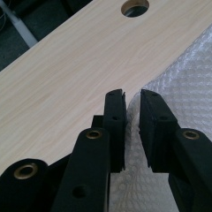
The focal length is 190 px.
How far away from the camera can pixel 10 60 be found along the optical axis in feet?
4.156

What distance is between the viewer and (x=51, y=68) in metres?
0.315

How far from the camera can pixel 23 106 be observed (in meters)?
0.299

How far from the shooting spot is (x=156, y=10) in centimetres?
30.7

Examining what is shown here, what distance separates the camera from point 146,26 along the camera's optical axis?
0.982ft

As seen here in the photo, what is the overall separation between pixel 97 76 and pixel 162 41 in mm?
109

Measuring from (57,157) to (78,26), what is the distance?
0.225m

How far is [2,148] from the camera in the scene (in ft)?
0.912

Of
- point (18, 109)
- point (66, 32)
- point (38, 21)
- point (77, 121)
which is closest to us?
point (77, 121)

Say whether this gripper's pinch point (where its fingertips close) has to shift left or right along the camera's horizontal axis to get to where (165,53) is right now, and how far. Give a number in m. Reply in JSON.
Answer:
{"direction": "right", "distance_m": 0.069}

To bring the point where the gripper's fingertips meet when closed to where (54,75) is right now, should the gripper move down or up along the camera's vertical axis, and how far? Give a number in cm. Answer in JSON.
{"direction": "up", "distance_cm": 5.0}

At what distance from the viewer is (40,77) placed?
0.314 meters

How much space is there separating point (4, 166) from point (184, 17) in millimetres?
337

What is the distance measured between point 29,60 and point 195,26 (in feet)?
0.894

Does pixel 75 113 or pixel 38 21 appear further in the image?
pixel 38 21

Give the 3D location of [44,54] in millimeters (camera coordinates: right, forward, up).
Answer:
(-104, 333, 88)

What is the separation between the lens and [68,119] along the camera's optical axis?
26.8 cm

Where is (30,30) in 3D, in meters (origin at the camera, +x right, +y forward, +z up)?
(-0.521, 1.361, 0.524)

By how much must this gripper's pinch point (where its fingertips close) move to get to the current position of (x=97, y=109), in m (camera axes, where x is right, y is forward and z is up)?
(-0.028, 0.152, -0.002)

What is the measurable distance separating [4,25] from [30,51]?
1.335 meters

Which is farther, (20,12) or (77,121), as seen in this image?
(20,12)

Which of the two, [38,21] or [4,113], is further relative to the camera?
[38,21]

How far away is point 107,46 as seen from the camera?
0.995ft

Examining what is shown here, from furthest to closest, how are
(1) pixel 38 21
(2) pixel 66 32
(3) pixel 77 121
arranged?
(1) pixel 38 21 → (2) pixel 66 32 → (3) pixel 77 121

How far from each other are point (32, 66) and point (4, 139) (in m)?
0.125

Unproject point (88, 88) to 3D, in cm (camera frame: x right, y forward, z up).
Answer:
(-2.6, 28.1, 2.5)

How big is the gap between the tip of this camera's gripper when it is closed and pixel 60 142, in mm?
172
